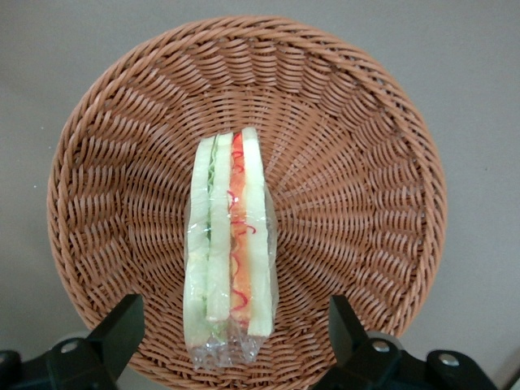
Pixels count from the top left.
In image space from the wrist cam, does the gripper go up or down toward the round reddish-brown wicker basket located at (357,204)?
up
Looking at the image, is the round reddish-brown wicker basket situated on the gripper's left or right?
right
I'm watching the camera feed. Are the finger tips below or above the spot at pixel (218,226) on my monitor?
below
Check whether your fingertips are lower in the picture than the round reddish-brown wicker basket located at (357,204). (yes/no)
yes
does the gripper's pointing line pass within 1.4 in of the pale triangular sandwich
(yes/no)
yes
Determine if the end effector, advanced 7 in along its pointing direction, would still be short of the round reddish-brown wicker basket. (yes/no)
no
